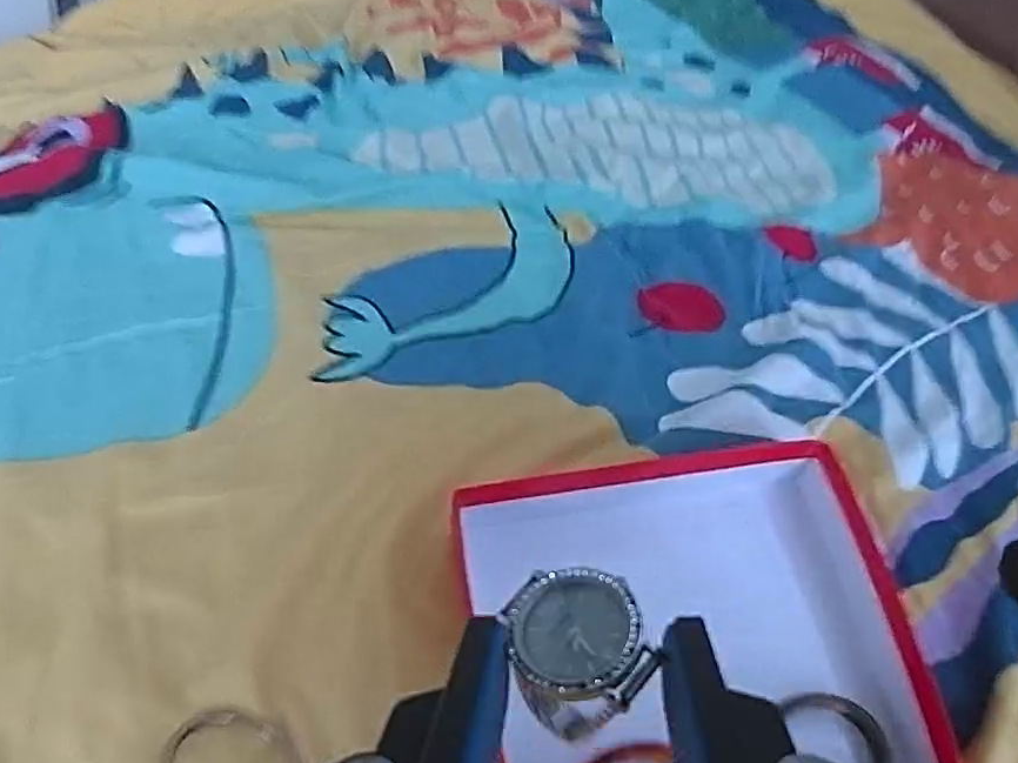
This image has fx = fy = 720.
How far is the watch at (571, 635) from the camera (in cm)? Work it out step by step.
True size ≈ 2.8 cm
Edge pixels: (541, 571), (612, 718)
Size in pixels = √((612 − 541)² + (718 − 571)²) = 163 px
Distance = focal length × true size / size in pixels = 720 × 2.8 / 163 = 12.4 cm
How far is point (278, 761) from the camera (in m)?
0.28
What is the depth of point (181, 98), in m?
0.57
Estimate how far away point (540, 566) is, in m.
0.35
